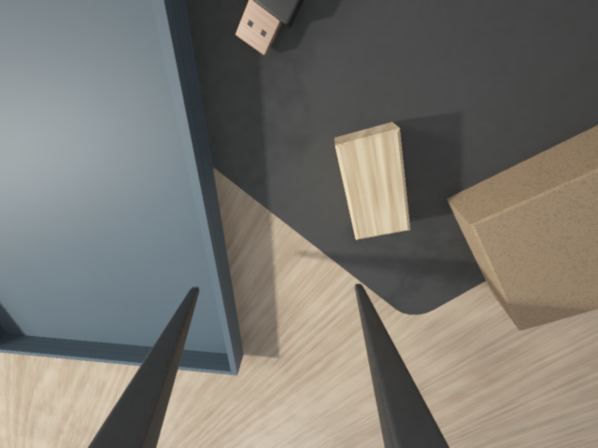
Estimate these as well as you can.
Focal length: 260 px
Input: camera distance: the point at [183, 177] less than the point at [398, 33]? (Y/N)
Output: N
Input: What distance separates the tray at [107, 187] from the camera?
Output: about 0.136 meters
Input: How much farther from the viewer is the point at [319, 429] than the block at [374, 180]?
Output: about 0.144 meters
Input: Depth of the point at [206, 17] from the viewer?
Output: about 0.099 meters
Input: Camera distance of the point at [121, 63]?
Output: about 0.107 meters
